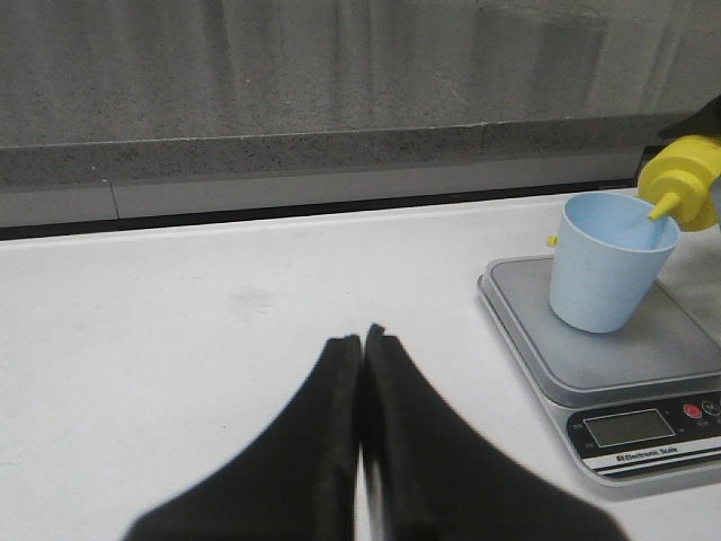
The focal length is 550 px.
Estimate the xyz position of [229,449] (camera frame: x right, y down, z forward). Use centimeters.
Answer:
(-8.4, 12.9, 35.7)

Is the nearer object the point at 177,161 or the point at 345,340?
the point at 345,340

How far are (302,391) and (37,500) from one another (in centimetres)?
32.1

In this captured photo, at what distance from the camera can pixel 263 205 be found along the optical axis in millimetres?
578

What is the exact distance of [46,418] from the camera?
372 mm

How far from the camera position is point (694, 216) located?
0.380 metres

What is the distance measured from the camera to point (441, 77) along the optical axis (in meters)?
0.672

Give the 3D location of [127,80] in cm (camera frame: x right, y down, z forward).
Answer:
(-25.8, -18.5, 62.0)

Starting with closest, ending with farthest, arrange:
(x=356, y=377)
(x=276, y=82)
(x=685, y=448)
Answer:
1. (x=356, y=377)
2. (x=685, y=448)
3. (x=276, y=82)

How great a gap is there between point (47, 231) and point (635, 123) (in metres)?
0.614

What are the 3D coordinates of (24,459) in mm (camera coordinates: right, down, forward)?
(-208, 131, 346)

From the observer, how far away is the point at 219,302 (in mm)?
472

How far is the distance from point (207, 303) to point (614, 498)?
1.077ft

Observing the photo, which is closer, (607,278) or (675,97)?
(607,278)

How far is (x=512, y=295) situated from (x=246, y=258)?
244 mm

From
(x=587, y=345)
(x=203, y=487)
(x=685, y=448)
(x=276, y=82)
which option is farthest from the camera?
(x=276, y=82)

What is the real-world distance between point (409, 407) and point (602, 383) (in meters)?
0.331

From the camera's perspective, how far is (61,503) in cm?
32.4

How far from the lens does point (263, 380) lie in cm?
40.4

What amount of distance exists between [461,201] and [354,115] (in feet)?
0.529

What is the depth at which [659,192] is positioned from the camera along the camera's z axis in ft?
1.285

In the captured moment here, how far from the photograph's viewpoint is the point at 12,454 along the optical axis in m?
0.349

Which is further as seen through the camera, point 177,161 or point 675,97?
point 675,97
